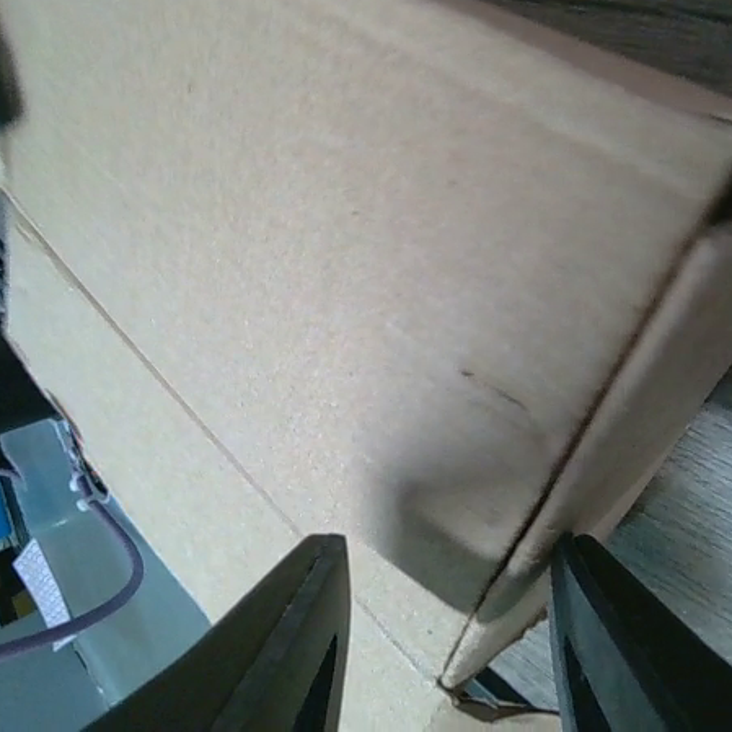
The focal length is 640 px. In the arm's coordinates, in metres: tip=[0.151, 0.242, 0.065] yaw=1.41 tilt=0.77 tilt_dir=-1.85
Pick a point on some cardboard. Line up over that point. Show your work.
Cardboard: pixel (388, 266)
Going straight down, the gripper lands at: (449, 570)
Error right in the image ≈ -0.010 m
Error up in the image ≈ 0.045 m
Image right, in the arm's axes = (cos(yaw), sin(yaw)) = (cos(1.41), sin(1.41)) = (0.160, 0.987)
Image up, in the arm's axes = (-sin(yaw), cos(yaw)) = (-0.987, 0.160)
Move = error right × image right + error up × image up = -0.010 × (0.160, 0.987) + 0.045 × (-0.987, 0.160) = (-0.046, -0.003) m
Goal = tip + move = (0.151, 0.242) + (-0.046, -0.003) = (0.105, 0.239) m
Length of the move = √((-0.046)² + (-0.003)²) = 0.046 m
Already lined up (within 0.02 m)? 0.046 ≥ 0.02, so no
